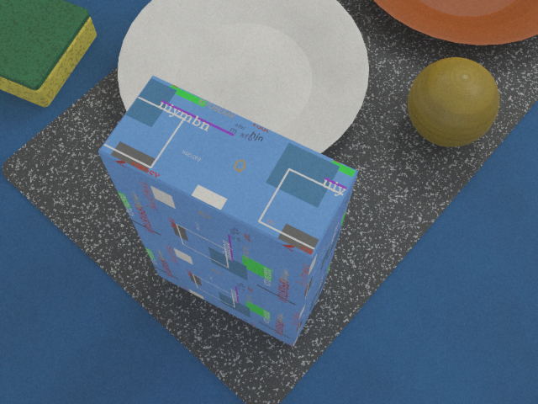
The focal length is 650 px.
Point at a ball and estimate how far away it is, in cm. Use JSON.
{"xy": [453, 102], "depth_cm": 39.1}
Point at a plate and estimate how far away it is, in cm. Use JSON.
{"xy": [255, 61], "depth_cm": 45.9}
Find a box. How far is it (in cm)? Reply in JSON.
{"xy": [229, 205], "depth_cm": 24.2}
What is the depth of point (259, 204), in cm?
24.2
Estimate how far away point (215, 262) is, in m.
0.305
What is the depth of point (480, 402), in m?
0.373
